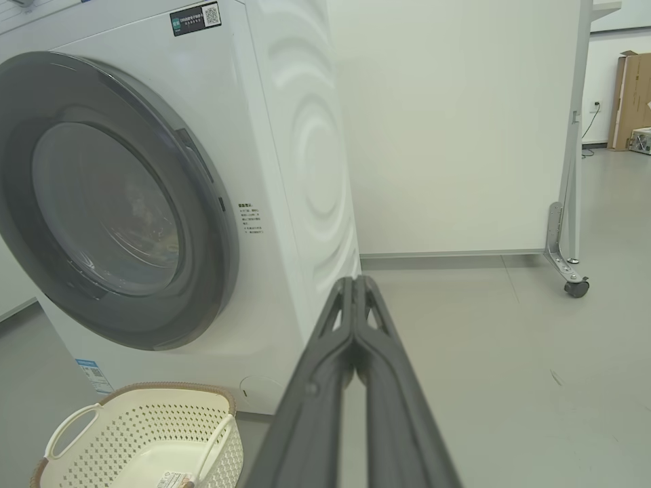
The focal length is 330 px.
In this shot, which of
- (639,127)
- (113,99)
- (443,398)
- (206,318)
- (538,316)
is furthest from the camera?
(639,127)

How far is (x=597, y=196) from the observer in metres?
1.431

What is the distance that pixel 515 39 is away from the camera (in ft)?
2.607

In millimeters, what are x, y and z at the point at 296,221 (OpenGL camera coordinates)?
(-44, 36, -528)

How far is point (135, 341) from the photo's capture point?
2.019ft

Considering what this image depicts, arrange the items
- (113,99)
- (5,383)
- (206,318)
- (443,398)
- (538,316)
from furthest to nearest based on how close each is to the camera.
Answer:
(5,383) → (538,316) → (443,398) → (206,318) → (113,99)

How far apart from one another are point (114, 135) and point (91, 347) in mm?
485

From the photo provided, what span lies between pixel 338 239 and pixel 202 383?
1.294ft

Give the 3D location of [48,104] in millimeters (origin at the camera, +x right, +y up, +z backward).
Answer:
(-386, 196, -485)

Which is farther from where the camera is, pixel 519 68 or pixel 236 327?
pixel 519 68

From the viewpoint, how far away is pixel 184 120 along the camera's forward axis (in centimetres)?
44.4

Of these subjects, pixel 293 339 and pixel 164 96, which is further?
pixel 293 339

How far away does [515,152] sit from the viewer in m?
0.894

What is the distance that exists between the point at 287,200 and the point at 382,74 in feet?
1.958

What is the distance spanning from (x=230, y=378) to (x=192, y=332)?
0.143 m

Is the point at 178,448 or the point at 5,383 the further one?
the point at 5,383

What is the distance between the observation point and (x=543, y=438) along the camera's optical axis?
20.48 inches

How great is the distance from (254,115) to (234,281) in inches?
9.50

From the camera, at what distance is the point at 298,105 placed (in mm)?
538

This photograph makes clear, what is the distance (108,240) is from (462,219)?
2.959 ft

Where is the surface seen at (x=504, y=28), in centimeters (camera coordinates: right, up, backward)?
(45.3, 55.1, -78.9)

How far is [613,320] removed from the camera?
2.371 feet

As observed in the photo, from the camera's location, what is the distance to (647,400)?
526mm
